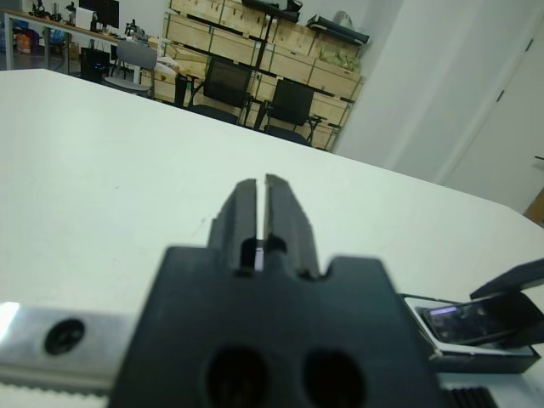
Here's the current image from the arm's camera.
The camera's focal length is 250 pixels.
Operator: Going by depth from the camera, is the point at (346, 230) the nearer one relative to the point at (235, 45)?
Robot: yes
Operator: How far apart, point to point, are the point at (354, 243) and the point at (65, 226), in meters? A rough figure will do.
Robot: ~0.27 m
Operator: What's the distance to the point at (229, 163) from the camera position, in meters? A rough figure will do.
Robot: ~0.40 m
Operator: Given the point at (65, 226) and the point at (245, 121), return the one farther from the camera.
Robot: the point at (245, 121)
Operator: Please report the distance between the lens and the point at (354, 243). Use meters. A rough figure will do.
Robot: ~0.29 m
